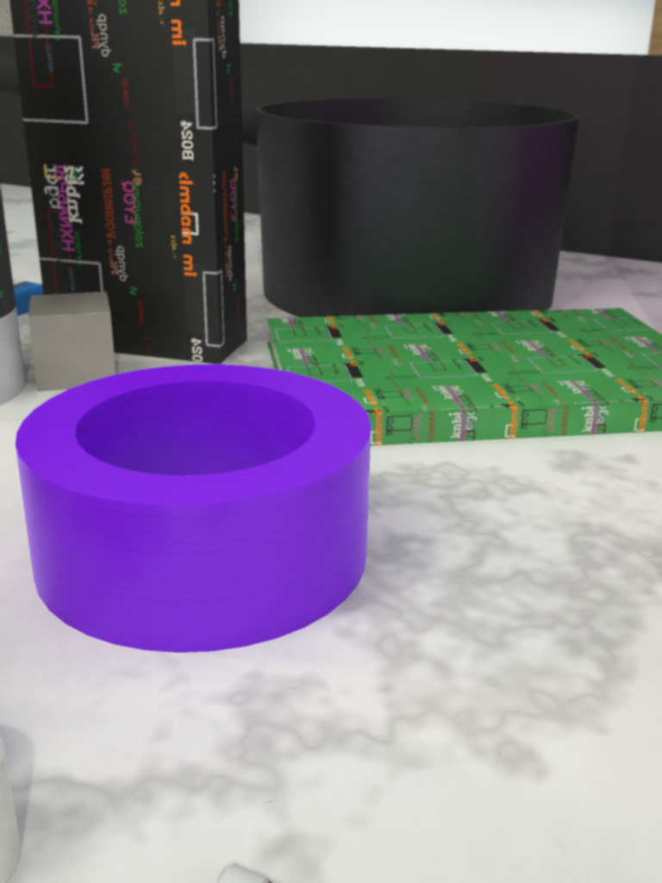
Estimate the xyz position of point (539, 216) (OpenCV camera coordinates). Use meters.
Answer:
(0.121, -0.130, 0.542)

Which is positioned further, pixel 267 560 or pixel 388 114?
pixel 388 114

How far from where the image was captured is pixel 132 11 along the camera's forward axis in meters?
0.43

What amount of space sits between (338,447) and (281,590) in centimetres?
4.6

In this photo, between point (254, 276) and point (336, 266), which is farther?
point (254, 276)

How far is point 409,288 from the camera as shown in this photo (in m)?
0.53

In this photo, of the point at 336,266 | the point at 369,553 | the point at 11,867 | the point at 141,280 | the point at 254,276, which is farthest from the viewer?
the point at 254,276

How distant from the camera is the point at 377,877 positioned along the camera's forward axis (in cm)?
19.9

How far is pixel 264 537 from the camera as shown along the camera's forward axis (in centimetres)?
25.9

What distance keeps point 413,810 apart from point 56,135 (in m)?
0.38

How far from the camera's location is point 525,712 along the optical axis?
9.73 inches

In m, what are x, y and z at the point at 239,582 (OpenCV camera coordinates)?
(-0.026, 0.040, 0.262)

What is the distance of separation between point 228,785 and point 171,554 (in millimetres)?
63

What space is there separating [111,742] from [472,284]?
369mm

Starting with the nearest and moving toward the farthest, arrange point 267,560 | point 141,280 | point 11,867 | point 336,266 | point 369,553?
point 11,867 < point 267,560 < point 369,553 < point 141,280 < point 336,266

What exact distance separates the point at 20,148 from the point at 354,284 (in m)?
0.59

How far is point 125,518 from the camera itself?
252mm

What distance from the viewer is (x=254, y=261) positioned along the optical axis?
700 millimetres

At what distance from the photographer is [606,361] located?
0.46 m

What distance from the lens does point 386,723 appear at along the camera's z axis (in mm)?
242

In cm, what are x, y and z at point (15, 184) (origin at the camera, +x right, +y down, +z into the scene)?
(-33.7, -27.3, 99.6)

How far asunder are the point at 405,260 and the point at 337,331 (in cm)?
6.4

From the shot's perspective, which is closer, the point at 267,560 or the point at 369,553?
the point at 267,560
